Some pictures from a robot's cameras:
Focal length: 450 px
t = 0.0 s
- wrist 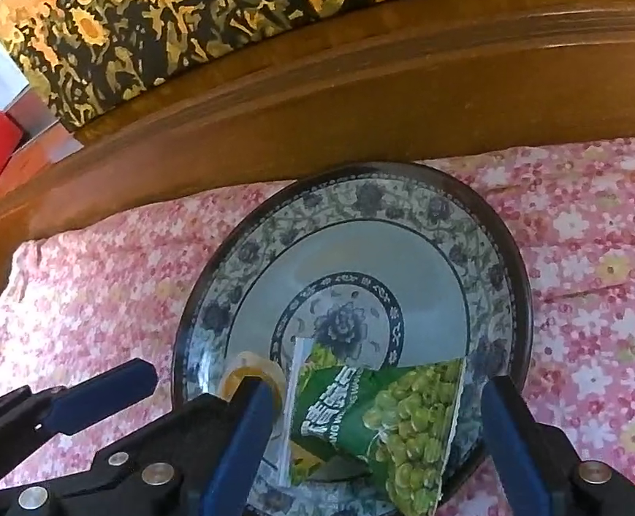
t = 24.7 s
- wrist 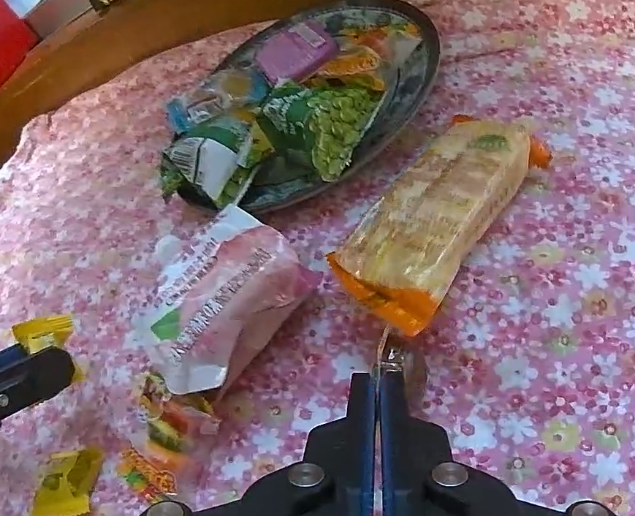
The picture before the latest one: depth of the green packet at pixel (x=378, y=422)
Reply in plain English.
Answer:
135 millimetres or so.
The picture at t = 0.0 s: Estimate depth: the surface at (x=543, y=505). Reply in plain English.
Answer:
That's 63 millimetres.
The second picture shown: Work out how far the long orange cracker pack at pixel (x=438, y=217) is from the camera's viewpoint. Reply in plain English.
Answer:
Somewhere near 155 millimetres.
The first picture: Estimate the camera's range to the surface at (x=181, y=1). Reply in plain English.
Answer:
About 213 millimetres.
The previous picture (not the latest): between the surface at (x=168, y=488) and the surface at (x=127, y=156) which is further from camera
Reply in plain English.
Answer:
The surface at (x=127, y=156) is deeper.
